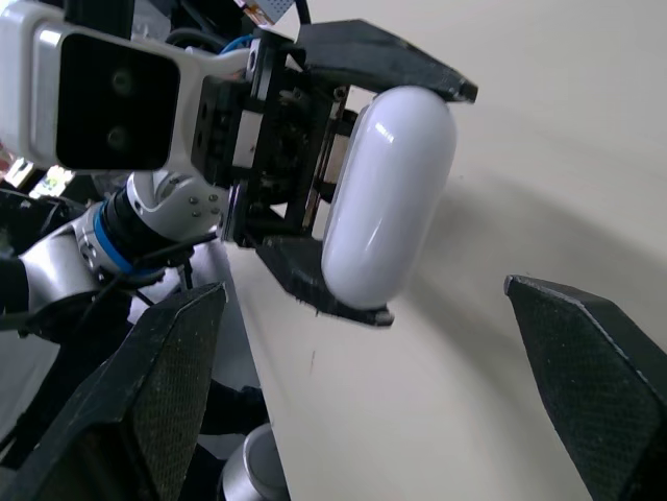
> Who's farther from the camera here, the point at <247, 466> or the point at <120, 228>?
point at <247, 466>
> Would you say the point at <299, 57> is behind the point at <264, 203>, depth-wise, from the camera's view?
No
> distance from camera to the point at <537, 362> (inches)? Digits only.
3.5
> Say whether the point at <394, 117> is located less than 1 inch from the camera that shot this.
No
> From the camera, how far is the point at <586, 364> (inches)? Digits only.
2.8
